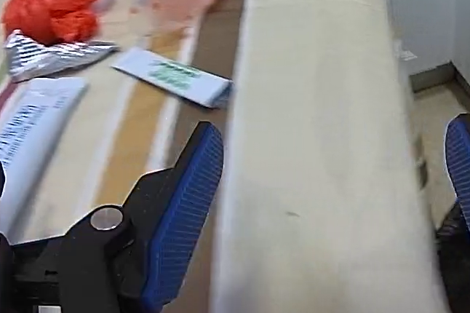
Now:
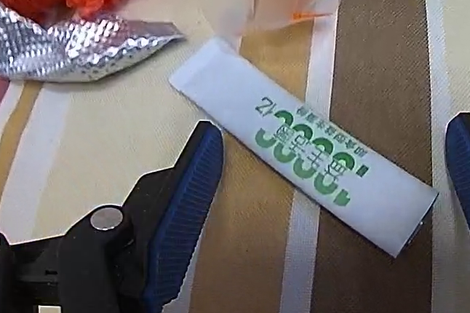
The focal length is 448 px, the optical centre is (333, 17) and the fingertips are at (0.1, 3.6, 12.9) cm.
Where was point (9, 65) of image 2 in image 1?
[23, 67]
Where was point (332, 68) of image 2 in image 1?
[192, 51]
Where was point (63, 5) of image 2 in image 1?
[54, 37]
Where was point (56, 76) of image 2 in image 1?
[51, 69]
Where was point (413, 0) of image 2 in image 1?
[238, 19]
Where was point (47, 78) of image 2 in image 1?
[46, 71]
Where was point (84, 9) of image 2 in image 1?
[68, 36]
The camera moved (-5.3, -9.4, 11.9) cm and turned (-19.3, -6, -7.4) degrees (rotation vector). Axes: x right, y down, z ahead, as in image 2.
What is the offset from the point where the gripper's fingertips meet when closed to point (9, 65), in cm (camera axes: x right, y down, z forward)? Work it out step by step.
Same point in image 1: (23, 67)
Lens distortion: noticeable, but triangulation still works here
Corrected for the turn = (23, 67) rotated by (19.3, 6, 7.4) degrees = (85, -121)
Parallax in y = -121 - 65 = -186 px
Pixels from centre = -121 - 17 = -138 px
Depth = (focal length · move down - pixels from centre · move ahead) / parallax = (448 · (-9.4) - (-138) · 11.9) / (-186) = (-4211.2 - (-1642.2)) / (-186) = -2569 / (-186) = 13.8 cm
Right of the camera ≈ -12.4 cm
Down from the camera ≈ 1.8 cm
From the fingertips = (right, down, depth) - fingertips = (-12.4, 1.8, 13.8) - (0.1, 3.6, 12.9) = (-12.5, -1.8, 0.9) cm
Is that point where the fingertips would close? no
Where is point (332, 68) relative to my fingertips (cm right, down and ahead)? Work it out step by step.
Same point in image 1: (192, 51)
Lens distortion: small
Corrected for the turn = (192, 51) rotated by (19.3, 6, 7.4) degrees = (245, -117)
Parallax in y = -117 - 68 = -185 px
Pixels from centre = -117 - 17 = -134 px
Depth = (focal length · move down - pixels from centre · move ahead) / parallax = (448 · (-9.4) - (-134) · 11.9) / (-185) = (-4211.2 - (-1594.6)) / (-185) = -2616.6 / (-185) = 14.1 cm
Right of the camera = (x - centre x) · depth / focal length = (332 - 333) · 14.1 / 448 = 0.0 cm
Down from the camera = (y - centre y) · depth / focal length = (68 - 17) · 14.1 / 448 = 1.6 cm
From the fingertips = (right, down, depth) - fingertips = (0.0, 1.6, 14.1) - (0.1, 3.6, 12.9) = (-0.1, -2.0, 1.2) cm
Is that point where the fingertips would close? no
